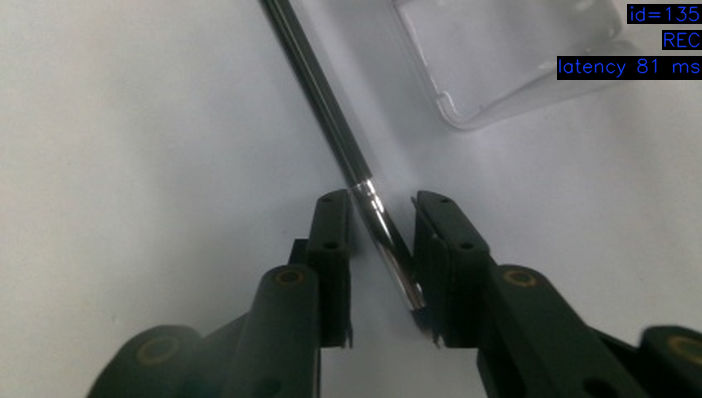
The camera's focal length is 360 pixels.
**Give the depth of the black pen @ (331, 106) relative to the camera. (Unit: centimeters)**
10.4 centimeters

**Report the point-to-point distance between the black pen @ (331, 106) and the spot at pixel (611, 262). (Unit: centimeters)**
9.7 centimeters

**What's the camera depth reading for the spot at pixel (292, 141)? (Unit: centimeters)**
10.8 centimeters

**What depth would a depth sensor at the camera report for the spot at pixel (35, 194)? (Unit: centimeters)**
11.0 centimeters

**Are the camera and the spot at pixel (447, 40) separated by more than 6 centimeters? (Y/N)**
Y

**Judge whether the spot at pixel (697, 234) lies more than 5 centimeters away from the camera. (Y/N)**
Y

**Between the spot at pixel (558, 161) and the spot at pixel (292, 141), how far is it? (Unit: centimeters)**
8.0 centimeters

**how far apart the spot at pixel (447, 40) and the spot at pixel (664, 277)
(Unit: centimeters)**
9.8 centimeters

